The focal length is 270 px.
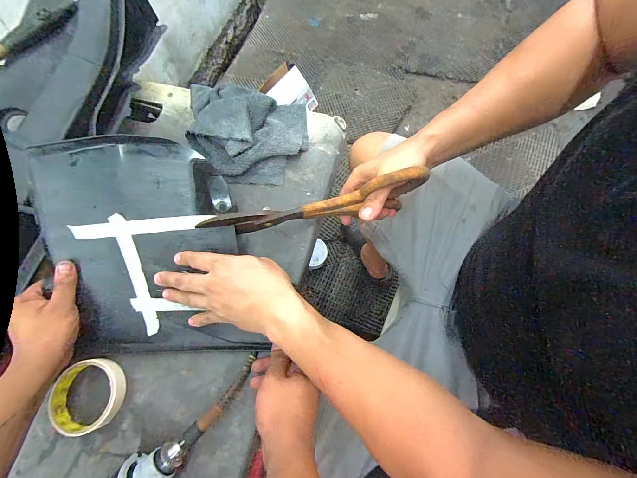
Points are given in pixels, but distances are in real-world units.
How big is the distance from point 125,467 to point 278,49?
1.613 m

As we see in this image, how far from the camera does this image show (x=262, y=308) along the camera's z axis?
293 mm

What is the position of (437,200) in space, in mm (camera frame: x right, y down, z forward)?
(202, -65, 464)

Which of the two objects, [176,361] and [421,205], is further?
[421,205]

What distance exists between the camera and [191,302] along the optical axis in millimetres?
335

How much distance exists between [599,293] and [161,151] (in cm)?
60.0

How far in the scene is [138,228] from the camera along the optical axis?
366mm

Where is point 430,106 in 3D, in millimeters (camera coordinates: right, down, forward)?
(516, -605, 1252)

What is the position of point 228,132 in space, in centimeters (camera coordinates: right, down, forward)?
(-14.5, -17.2, 43.9)

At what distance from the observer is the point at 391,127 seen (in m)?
1.223

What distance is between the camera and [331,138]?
1.527ft

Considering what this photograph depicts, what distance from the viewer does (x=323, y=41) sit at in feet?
4.647

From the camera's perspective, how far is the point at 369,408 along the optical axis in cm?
25.2

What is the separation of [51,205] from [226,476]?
39.7 centimetres

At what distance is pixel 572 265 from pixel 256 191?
47.2 centimetres

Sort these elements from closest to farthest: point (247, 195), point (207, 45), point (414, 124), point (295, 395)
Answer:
point (295, 395) → point (247, 195) → point (414, 124) → point (207, 45)

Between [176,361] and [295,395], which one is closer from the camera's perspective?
[295,395]

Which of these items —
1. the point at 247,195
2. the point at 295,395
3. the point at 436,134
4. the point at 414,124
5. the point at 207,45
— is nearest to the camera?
the point at 295,395

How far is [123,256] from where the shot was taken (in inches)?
14.55

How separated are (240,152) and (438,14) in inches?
65.06

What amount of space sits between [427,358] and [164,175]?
46.0cm

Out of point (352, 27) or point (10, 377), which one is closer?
point (10, 377)

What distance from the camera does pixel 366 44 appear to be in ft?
4.576
